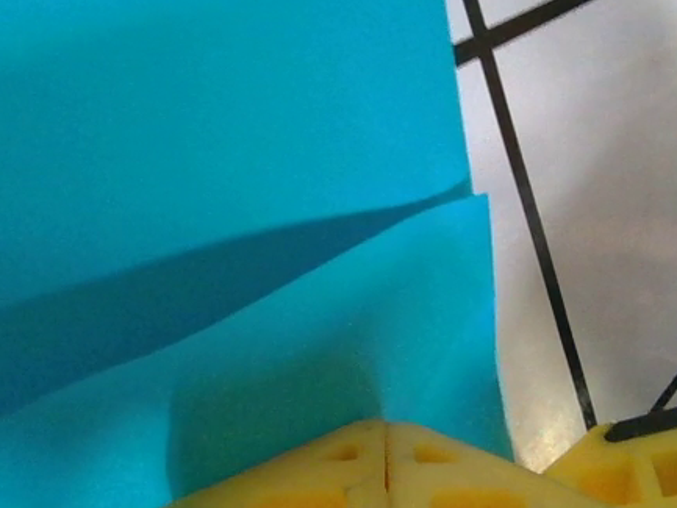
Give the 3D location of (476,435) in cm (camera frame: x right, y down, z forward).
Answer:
(2.5, 3.2, 11.0)

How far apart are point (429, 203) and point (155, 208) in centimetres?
4.4

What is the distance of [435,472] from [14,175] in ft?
0.189

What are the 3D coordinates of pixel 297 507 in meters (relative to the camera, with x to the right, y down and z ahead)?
(-0.005, 0.030, 0.074)

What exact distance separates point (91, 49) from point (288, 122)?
0.086 feet

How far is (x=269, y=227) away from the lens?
8.3 centimetres

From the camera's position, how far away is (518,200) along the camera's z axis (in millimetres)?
115

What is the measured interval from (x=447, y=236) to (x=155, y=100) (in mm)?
50

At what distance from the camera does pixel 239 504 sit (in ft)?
0.227

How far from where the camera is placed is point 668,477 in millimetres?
108

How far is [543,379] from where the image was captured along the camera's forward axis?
12.3cm

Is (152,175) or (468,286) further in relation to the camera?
(468,286)

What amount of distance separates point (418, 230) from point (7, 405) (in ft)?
0.195

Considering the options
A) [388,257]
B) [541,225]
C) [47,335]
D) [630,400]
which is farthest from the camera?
[630,400]

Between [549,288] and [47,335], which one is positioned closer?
[47,335]

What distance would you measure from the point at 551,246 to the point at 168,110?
80 mm

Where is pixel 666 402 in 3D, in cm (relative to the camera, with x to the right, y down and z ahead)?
(8.4, 3.8, 15.5)

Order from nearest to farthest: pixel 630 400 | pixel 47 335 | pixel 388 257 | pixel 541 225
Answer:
pixel 47 335, pixel 388 257, pixel 541 225, pixel 630 400

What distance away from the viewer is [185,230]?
77 mm

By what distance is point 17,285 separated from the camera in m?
0.066

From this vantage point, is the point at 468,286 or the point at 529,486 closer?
the point at 529,486

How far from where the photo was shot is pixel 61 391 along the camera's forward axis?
69 millimetres

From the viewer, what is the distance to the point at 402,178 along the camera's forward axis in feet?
0.317
